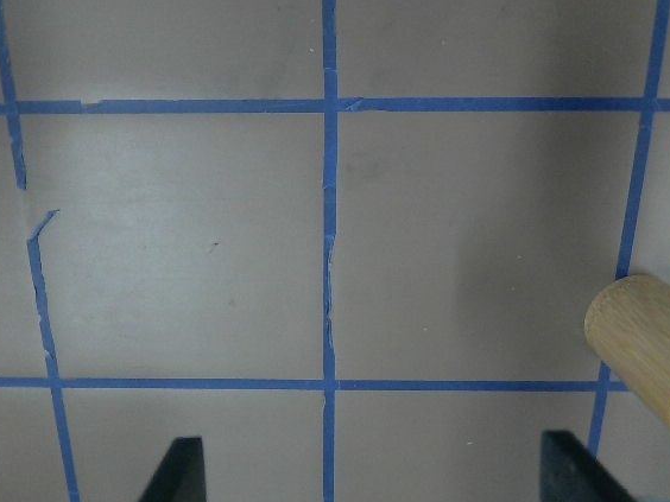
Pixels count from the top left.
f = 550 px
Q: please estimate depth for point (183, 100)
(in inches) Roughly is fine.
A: about 16 inches
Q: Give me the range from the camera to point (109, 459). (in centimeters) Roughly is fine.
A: about 51 centimeters
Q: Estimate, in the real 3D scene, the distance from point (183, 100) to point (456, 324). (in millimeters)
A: about 285 millimeters
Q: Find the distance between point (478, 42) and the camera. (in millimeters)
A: about 401 millimeters
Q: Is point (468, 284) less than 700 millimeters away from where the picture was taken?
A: yes
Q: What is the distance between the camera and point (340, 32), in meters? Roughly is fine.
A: about 0.40 meters
